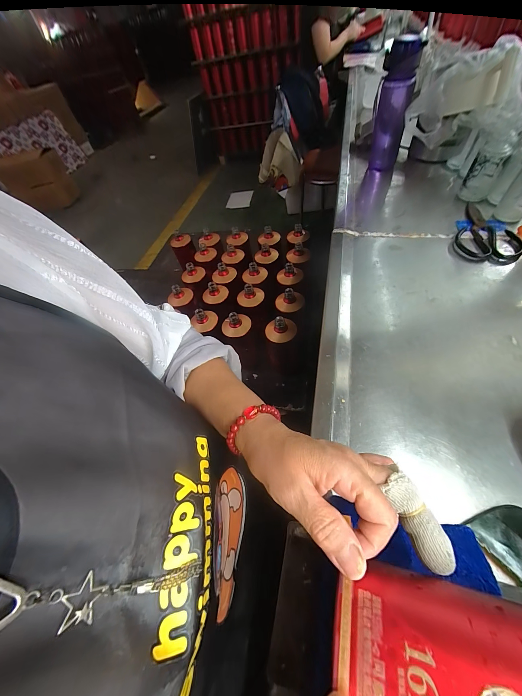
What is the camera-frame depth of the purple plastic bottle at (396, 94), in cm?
61.7
